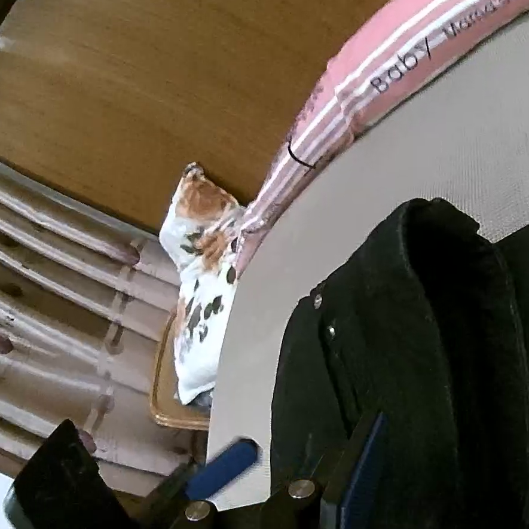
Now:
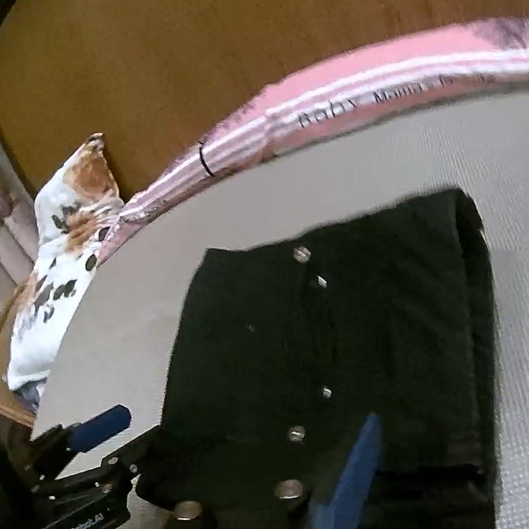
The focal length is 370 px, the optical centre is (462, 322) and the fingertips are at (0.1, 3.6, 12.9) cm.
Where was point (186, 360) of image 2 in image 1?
[279, 406]
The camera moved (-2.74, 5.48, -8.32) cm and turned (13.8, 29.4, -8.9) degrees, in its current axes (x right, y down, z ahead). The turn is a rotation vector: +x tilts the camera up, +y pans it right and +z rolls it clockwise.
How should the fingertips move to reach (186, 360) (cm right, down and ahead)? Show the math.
Match in image 1: (279, 406)
Lens distortion: too large to triangulate
Estimated depth ≈ 21.1 cm
Right of the camera ≈ -19.9 cm
Down from the camera ≈ 2.7 cm
Offset = (right, down, depth) − fingertips = (-19.9, 2.7, 21.1) − (0.1, 3.6, 12.9) = (-20.0, -0.9, 8.2) cm
Would the fingertips close on that exact spot? no
